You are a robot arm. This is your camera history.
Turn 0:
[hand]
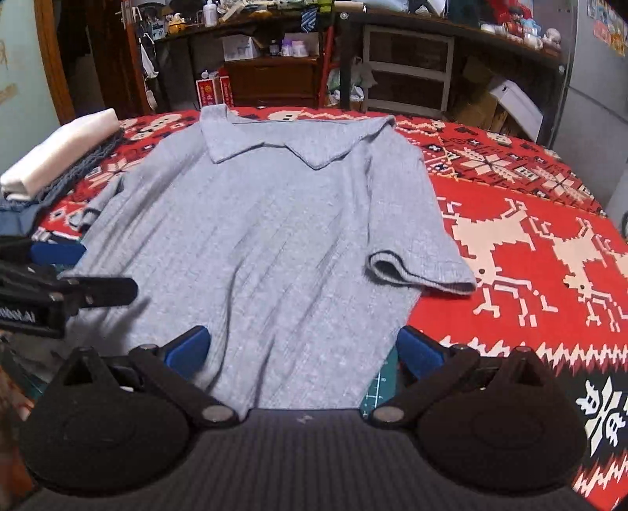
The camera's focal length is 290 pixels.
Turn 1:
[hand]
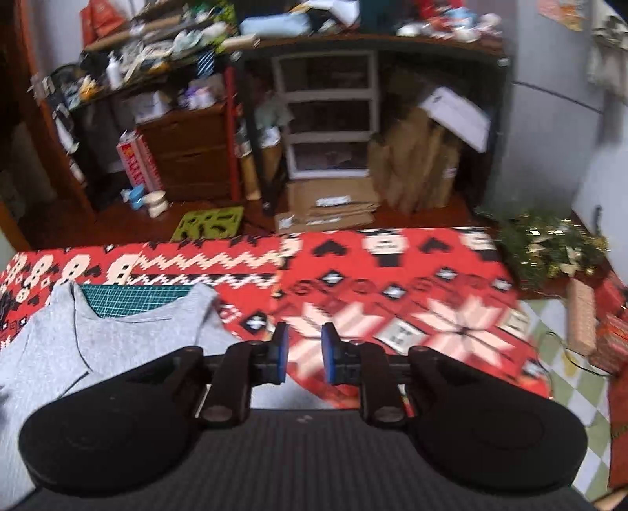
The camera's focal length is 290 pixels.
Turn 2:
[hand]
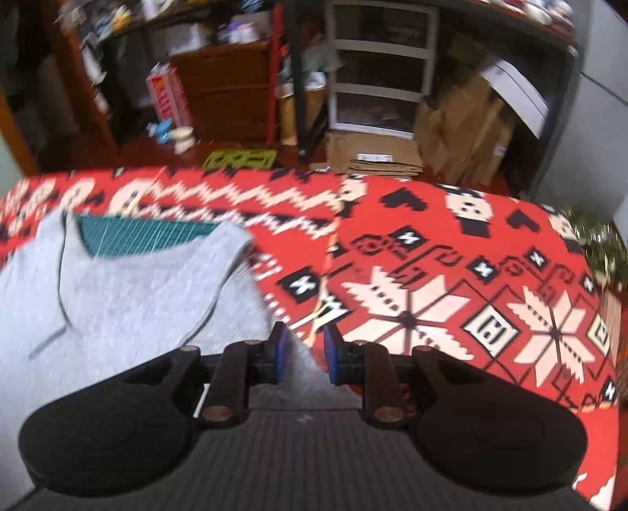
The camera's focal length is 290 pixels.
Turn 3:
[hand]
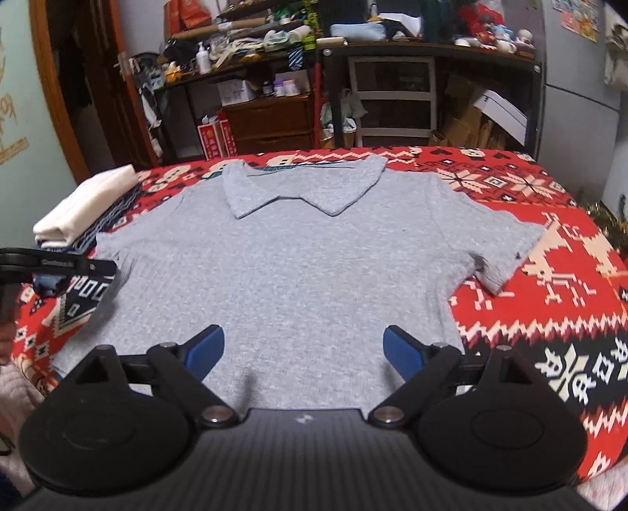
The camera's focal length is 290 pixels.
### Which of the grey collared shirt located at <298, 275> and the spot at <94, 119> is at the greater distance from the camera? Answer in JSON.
{"result": "spot at <94, 119>"}

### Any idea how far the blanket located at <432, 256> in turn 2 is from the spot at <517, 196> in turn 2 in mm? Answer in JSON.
{"result_mm": 1099}

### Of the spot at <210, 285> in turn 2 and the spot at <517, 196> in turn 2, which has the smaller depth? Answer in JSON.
{"result": "spot at <210, 285> in turn 2"}

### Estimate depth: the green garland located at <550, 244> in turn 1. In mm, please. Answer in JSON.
{"result_mm": 836}

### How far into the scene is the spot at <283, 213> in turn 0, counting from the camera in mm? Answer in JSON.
{"result_mm": 240}

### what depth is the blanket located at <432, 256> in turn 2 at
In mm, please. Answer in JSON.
{"result_mm": 215}

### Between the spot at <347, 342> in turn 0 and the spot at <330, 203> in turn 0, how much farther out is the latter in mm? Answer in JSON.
{"result_mm": 91}

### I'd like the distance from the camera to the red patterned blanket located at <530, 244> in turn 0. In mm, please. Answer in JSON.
{"result_mm": 206}

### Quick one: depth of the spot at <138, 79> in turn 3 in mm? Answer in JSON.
{"result_mm": 1320}

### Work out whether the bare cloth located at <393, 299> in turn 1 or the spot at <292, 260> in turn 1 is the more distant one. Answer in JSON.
{"result": "spot at <292, 260> in turn 1"}

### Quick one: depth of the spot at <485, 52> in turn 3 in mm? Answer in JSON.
{"result_mm": 791}

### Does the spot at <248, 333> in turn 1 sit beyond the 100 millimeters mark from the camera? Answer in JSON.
{"result": true}

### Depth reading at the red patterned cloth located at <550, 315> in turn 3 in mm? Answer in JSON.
{"result_mm": 185}

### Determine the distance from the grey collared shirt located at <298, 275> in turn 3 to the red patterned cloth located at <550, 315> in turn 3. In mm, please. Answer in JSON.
{"result_mm": 241}

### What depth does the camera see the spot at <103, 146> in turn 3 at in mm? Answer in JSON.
{"result_mm": 2189}

